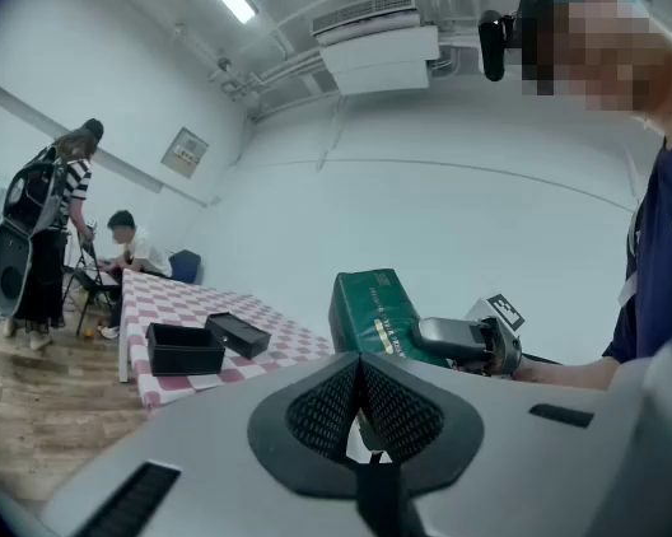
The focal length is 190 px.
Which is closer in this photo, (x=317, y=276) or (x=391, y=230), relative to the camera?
(x=391, y=230)

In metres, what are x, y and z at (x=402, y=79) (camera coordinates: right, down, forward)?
(0.516, -1.574, 1.113)

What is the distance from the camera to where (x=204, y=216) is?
2492mm

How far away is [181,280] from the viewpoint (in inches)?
74.57

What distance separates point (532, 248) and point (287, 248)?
172.3 centimetres

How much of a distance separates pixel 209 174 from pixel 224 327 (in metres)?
2.62

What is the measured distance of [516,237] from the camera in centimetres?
82.9

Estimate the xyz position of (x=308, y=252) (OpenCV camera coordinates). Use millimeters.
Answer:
(-210, -120, 1463)

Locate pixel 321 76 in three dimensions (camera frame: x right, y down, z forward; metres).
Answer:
(-0.228, -2.148, 1.595)

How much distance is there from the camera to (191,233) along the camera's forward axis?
8.087 ft

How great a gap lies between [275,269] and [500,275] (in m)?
1.60

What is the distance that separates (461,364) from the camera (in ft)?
0.55

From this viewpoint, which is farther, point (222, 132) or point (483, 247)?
point (222, 132)

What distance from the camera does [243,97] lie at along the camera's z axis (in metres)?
2.05

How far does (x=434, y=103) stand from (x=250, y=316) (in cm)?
225.2

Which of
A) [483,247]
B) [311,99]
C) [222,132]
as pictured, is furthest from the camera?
[222,132]

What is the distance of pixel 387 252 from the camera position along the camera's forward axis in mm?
1180

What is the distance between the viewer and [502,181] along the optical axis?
904 mm

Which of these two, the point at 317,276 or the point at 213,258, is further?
the point at 213,258

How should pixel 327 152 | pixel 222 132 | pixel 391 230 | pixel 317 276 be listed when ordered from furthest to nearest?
pixel 222 132
pixel 327 152
pixel 317 276
pixel 391 230

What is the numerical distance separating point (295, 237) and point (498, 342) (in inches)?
60.11

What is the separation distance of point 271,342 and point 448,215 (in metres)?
1.23

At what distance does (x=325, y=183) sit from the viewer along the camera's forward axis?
1544 millimetres
